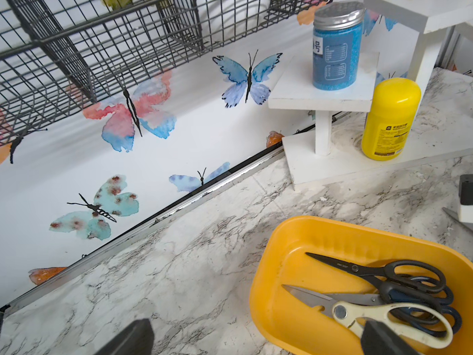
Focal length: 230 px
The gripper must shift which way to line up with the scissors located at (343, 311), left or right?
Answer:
right
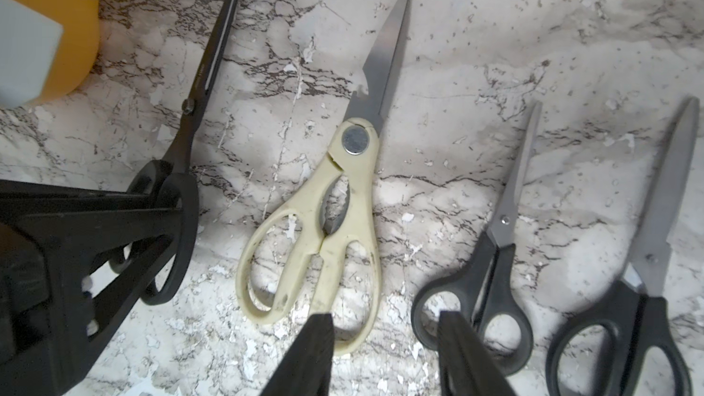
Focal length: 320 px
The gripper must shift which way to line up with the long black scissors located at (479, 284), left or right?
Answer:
right
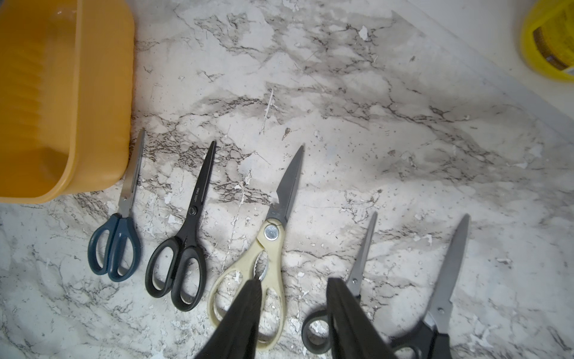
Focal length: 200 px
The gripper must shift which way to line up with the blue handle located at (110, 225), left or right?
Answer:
left
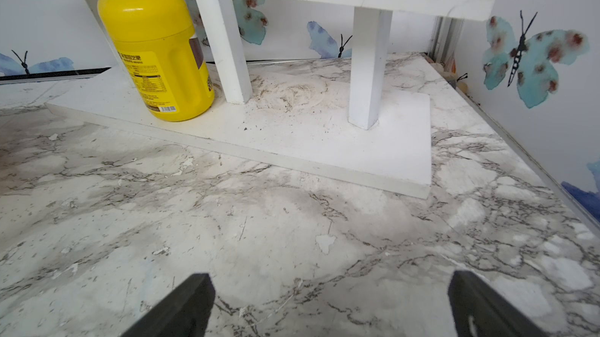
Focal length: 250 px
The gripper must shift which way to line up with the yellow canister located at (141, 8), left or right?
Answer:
left
